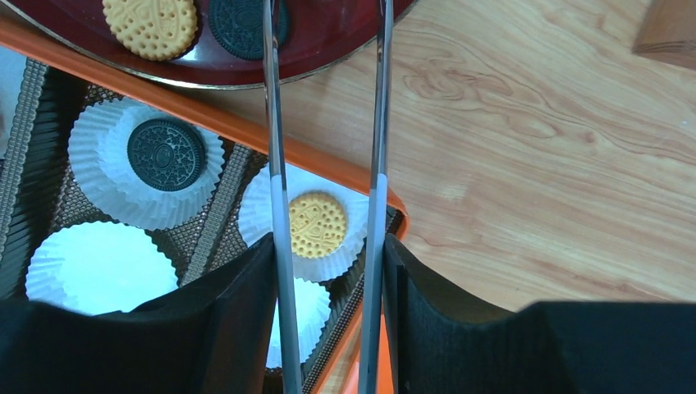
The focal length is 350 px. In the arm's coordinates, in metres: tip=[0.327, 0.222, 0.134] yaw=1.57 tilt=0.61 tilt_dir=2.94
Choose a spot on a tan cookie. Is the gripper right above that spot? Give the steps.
Tan cookie: pixel (317, 223)
Going straight down, the gripper lands at: (317, 184)
Gap right in the image ~ -0.001 m
Gap up in the image ~ -0.028 m
Image right, in the arm's axes = (cos(yaw), sin(yaw)) = (cos(1.57), sin(1.57)) = (0.001, 1.000)
Image up, in the arm's axes = (-sin(yaw), cos(yaw)) = (-1.000, 0.001)
Move = gap right * image right + gap up * image up = -0.001 * (0.001, 1.000) + (-0.028) * (-1.000, 0.001) = (0.028, -0.001) m
Goal = tip + move = (0.327, 0.222) + (0.028, -0.001) = (0.355, 0.221) m
Distance to move = sqrt(0.028**2 + (-0.001)**2) = 0.028 m
Lined up (within 0.02 m)? 0.028 >= 0.02, so no
